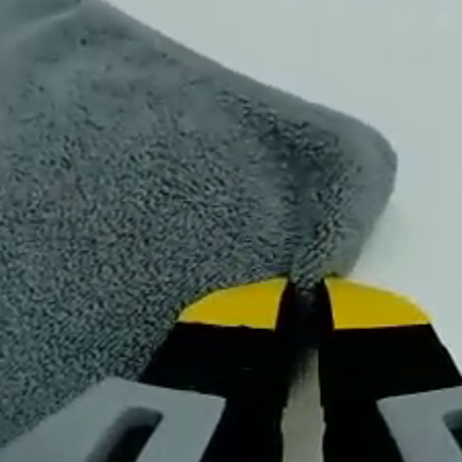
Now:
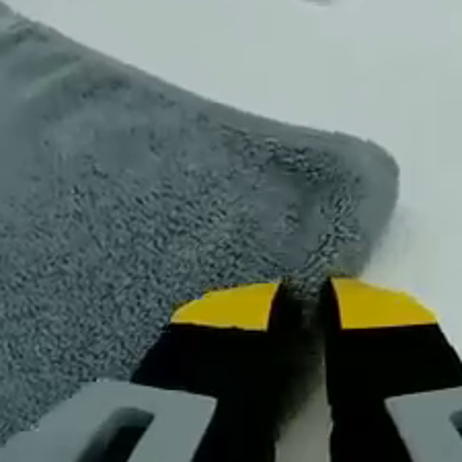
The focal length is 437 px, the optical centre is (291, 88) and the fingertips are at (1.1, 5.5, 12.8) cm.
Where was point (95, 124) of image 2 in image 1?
[92, 72]
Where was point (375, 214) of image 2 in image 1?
[371, 207]
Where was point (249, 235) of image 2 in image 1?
[247, 213]
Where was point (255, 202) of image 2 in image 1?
[253, 177]
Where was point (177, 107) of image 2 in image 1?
[178, 66]
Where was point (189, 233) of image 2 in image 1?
[184, 198]
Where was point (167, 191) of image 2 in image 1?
[162, 152]
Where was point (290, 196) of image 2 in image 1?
[288, 174]
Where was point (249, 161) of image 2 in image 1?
[248, 130]
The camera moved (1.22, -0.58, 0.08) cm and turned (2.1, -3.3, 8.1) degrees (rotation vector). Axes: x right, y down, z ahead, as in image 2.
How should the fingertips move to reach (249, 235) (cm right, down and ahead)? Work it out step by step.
Same point in image 1: (247, 213)
Lens distortion: small
With the camera's turn undone = (247, 213) rotated by (-2.1, 3.3, -8.1) degrees = (291, 233)
Disparity in x = 291 - 249 = 42 px
Pixels from centre = 291 - 291 = 0 px
Depth = (focal length × move right - pixels from centre × move ahead) / disparity = (437 × 1.22 - 0 × 0.08) / 42 = (533.14 - 0) / 42 = 533.14 / 42 = 12.7 cm
Right of the camera ≈ -1.3 cm
Down from the camera ≈ 4.5 cm
Offset = (right, down, depth) - fingertips = (-1.3, 4.5, 12.7) - (1.1, 5.5, 12.8) = (-2.4, -1.0, -0.1) cm
Between the fingers? maybe
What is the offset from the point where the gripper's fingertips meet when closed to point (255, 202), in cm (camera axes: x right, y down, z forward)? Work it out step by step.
Same point in image 1: (253, 177)
Lens distortion: small
With the camera's turn undone = (253, 177) rotated by (-2.1, 3.3, -8.1) degrees = (292, 196)
Disparity in x = 292 - 255 = 37 px
Pixels from centre = 292 - 291 = 1 px
Depth = (focal length × move right - pixels from centre × move ahead) / disparity = (437 × 1.22 - 1 × 0.08) / 37 = (533.14 - 0.08) / 37 = 533.06 / 37 = 14.4 cm
Right of the camera = (x - centre x) × depth / focal length = (255 - 291) × 14.4 / 437 = -1.2 cm
Down from the camera = (y - centre y) × depth / focal length = (202 - 88) × 14.4 / 437 = 3.8 cm
Offset = (right, down, depth) - fingertips = (-1.2, 3.8, 14.4) - (1.1, 5.5, 12.8) = (-2.3, -1.7, 1.6) cm
Between the fingers? no
